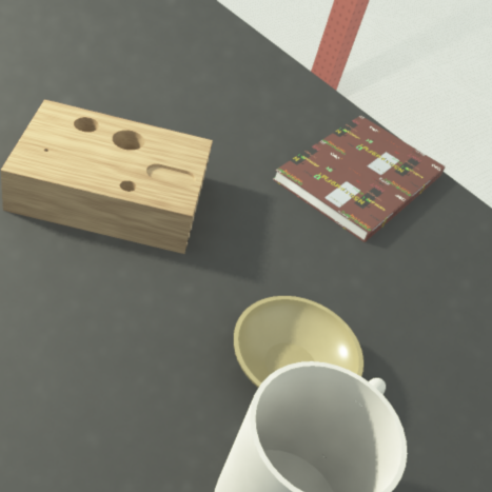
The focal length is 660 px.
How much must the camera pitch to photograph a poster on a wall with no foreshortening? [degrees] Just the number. 44
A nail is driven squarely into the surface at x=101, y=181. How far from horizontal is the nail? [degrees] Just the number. 90
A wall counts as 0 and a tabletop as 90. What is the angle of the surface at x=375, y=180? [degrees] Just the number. 90
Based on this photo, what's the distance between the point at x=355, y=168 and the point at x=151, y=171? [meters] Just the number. 0.241
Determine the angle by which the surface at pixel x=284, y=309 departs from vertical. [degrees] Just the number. 41
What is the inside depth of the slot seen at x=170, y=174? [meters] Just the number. 0.004
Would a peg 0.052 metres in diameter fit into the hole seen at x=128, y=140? No.
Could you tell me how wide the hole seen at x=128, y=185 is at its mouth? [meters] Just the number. 0.015
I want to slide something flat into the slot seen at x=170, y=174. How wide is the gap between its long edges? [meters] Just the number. 0.023
